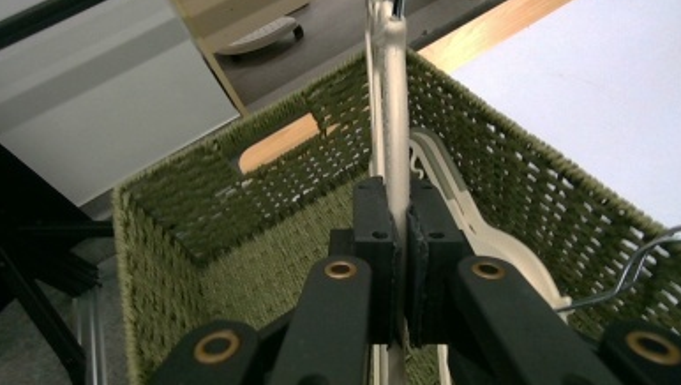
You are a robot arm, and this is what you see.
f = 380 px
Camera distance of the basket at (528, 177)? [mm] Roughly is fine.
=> 236 mm.
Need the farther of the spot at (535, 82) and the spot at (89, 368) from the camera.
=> The spot at (89, 368).
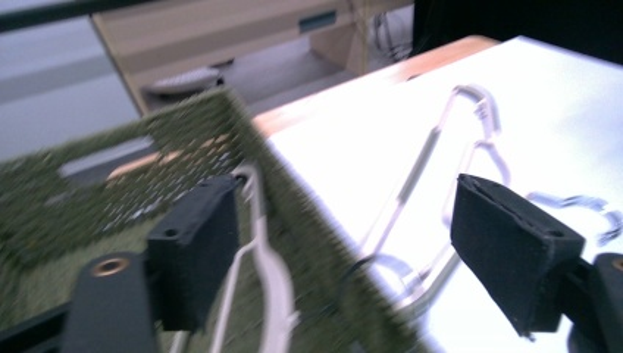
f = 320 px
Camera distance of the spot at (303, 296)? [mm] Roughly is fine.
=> 279 mm.
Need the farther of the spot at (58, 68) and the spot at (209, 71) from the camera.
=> The spot at (209, 71).
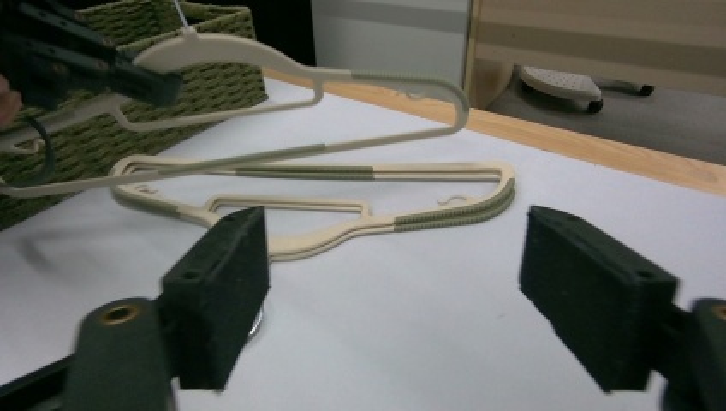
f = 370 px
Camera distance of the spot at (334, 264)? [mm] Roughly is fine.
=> 293 mm.
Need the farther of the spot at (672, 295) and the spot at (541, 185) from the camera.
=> The spot at (541, 185).
